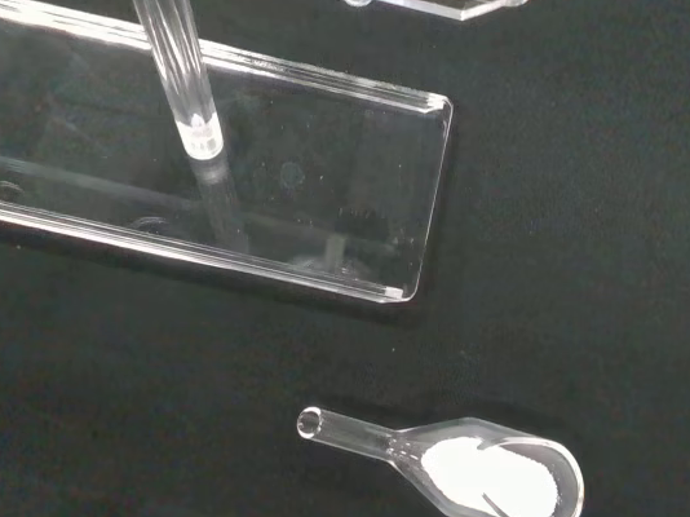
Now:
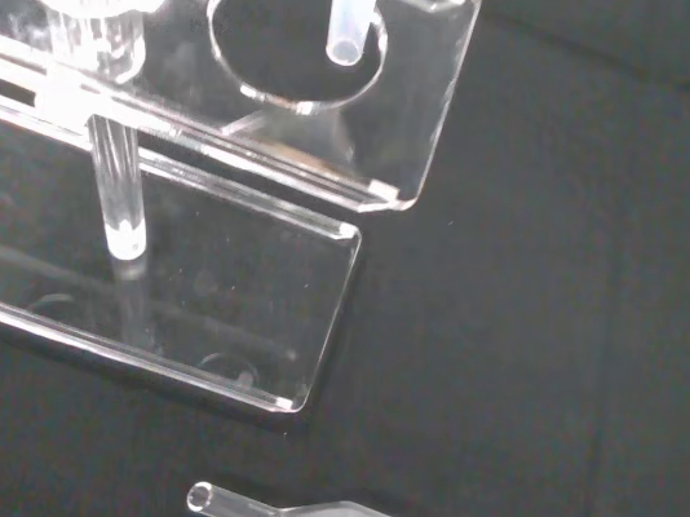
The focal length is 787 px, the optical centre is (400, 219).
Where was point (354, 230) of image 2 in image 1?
[444, 100]
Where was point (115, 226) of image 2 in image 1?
[187, 122]
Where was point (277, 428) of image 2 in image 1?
[389, 319]
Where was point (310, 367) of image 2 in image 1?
[416, 250]
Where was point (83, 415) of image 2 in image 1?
[186, 324]
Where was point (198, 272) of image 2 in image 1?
[282, 164]
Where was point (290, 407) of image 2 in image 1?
[401, 296]
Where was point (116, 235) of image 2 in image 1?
[190, 132]
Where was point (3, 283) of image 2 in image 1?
[82, 198]
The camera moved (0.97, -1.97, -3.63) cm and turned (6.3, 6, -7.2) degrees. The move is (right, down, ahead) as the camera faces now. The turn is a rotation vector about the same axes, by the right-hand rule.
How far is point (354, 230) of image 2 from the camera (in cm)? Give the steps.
In image 1: (444, 100)
Lens distortion: small
Corrected for the turn = (444, 100) rotated by (-6.3, -6, 7.2) degrees = (371, 189)
Disparity in y = 189 - 230 = -41 px
Pixels from centre = 189 - 219 = -30 px
Depth = (focal length · move down - pixels from centre · move ahead) / disparity = (787 · (-1.97) - (-30) · (-3.63)) / (-41) = (-1550.39 - 108.9) / (-41) = -1659.29 / (-41) = 40.5 cm
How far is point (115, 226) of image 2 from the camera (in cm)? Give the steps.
In image 1: (187, 122)
Lens distortion: small
Corrected for the turn = (187, 122) rotated by (-6.3, -6, 7.2) degrees = (107, 175)
Disparity in y = 175 - 226 = -51 px
Pixels from centre = 175 - 219 = -44 px
Depth = (focal length · move down - pixels from centre · move ahead) / disparity = (787 · (-1.97) - (-44) · (-3.63)) / (-51) = (-1550.39 - 159.72) / (-51) = -1710.11 / (-51) = 33.5 cm
